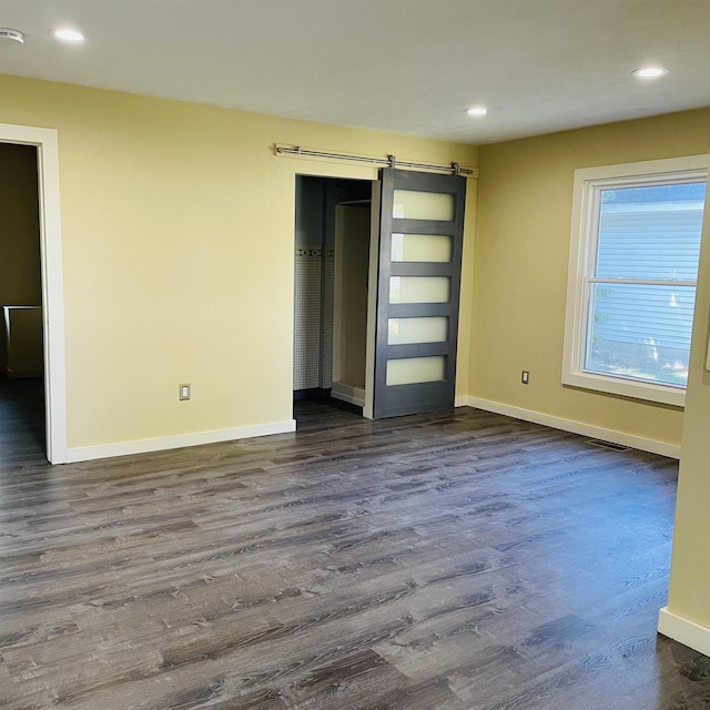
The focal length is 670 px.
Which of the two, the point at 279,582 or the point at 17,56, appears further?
the point at 17,56

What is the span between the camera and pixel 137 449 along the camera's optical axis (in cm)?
464

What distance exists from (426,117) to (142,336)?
2532mm

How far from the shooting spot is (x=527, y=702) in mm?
2098

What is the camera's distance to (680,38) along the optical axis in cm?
305

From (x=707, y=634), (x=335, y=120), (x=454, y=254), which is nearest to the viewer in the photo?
(x=707, y=634)

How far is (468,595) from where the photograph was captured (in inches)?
109

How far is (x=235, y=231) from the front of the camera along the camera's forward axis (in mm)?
4855

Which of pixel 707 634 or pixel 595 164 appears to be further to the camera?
pixel 595 164

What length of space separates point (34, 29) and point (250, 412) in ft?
9.44

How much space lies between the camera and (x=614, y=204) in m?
5.15

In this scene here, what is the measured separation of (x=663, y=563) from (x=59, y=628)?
2.59 metres

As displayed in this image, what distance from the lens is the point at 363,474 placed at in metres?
4.30

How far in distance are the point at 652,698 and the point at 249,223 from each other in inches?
152

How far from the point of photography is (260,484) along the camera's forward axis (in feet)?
13.3

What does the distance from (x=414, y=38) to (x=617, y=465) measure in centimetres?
308

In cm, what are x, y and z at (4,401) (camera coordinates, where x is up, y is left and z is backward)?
(-42, 321, -618)

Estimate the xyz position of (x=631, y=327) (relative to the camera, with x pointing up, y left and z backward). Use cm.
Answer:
(20, -208, -506)

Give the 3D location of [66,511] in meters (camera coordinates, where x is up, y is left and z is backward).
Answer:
(-0.83, 1.53, -3.56)

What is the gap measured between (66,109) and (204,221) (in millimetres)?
1090

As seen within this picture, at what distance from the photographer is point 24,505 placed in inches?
143

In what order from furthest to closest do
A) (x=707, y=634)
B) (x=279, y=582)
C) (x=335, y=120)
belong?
(x=335, y=120)
(x=279, y=582)
(x=707, y=634)

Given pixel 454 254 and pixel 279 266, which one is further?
pixel 454 254
